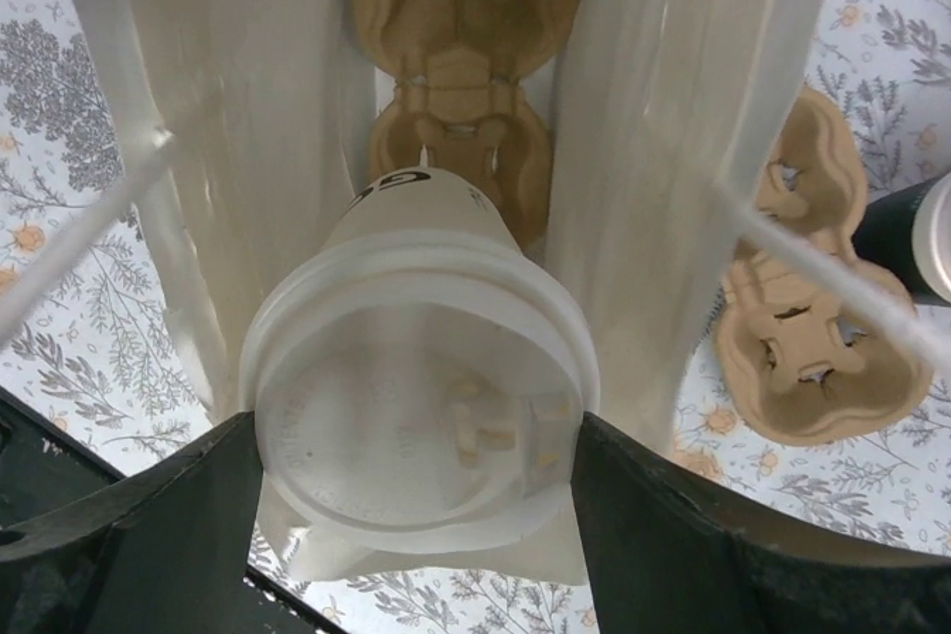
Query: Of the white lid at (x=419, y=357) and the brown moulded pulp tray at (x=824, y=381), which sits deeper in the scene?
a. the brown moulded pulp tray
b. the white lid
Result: a
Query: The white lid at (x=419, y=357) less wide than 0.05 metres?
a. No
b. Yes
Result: a
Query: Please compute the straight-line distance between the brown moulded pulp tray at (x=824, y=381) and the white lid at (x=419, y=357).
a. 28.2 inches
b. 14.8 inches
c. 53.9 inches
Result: b
